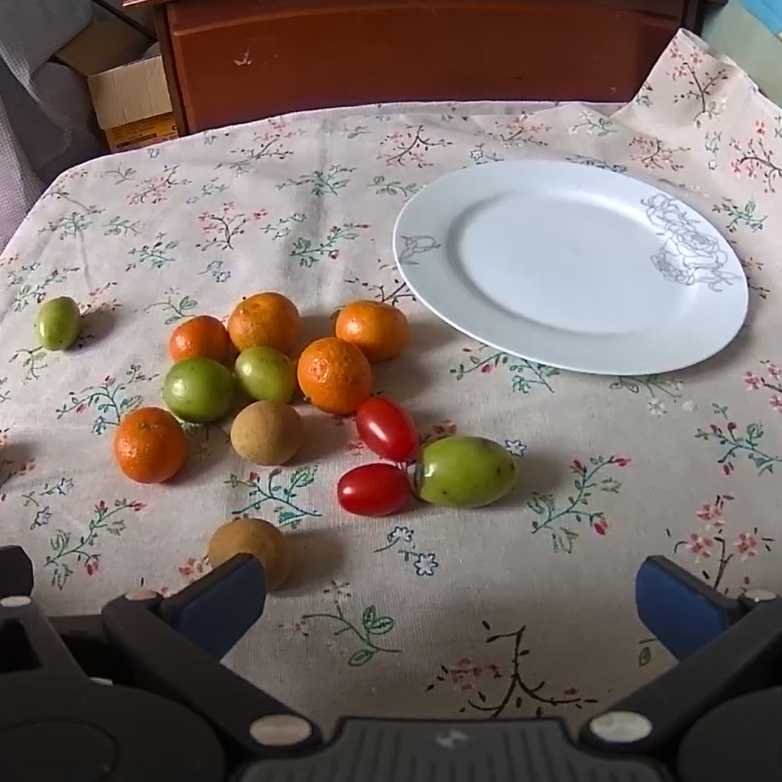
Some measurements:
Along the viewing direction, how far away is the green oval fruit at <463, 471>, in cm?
20.5 cm

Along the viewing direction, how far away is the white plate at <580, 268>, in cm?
31.5 cm

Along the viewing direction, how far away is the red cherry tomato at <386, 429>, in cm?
22.7 cm

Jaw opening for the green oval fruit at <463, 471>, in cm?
3.5 cm

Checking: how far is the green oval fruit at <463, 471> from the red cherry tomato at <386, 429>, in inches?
1.6 in

